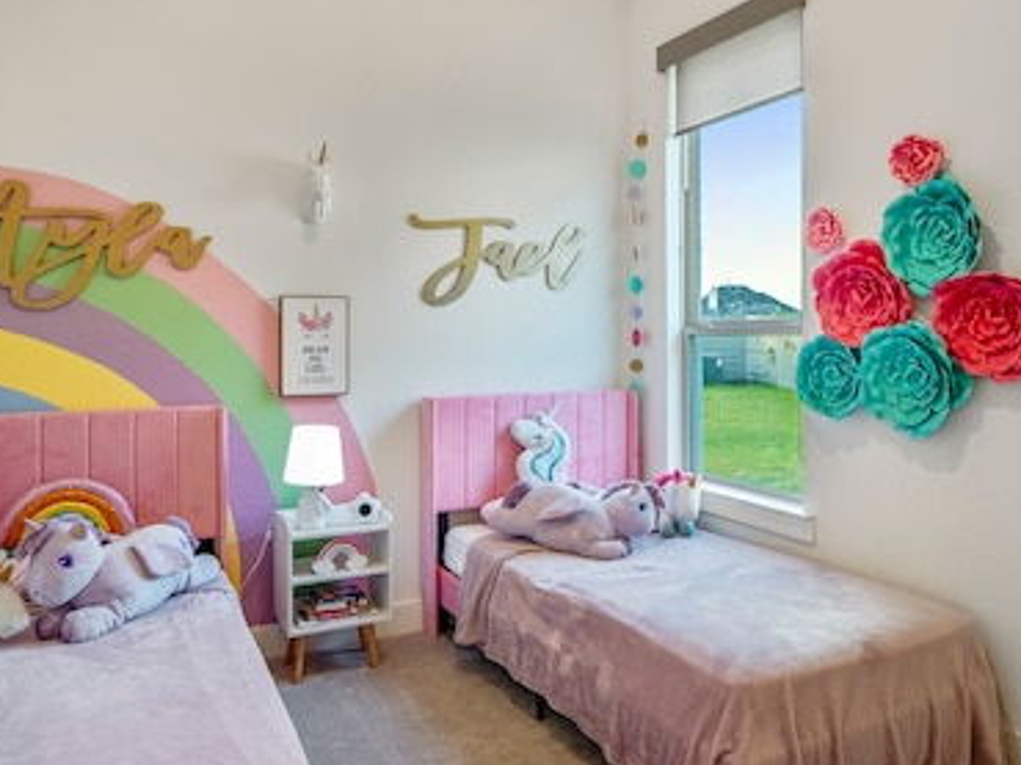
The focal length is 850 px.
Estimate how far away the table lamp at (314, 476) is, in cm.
296.9
